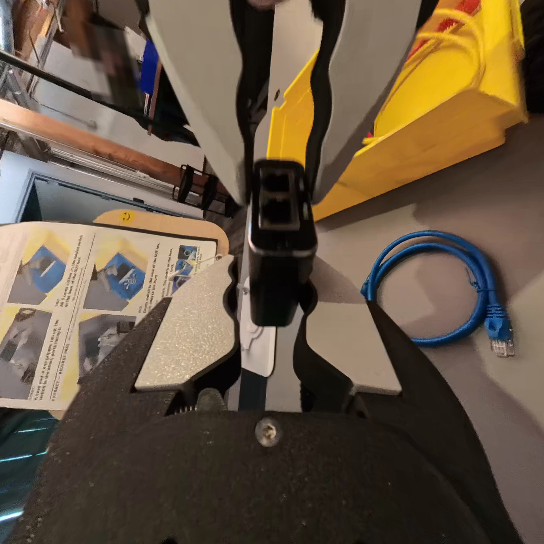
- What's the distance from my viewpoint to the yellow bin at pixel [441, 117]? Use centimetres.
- approximately 18 cm
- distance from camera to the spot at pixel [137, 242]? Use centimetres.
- approximately 40 cm
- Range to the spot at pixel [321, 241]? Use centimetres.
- approximately 40 cm
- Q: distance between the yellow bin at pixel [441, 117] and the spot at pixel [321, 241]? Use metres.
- approximately 0.23 m
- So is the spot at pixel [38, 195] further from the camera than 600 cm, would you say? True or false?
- false
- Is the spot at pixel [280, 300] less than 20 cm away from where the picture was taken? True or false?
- true
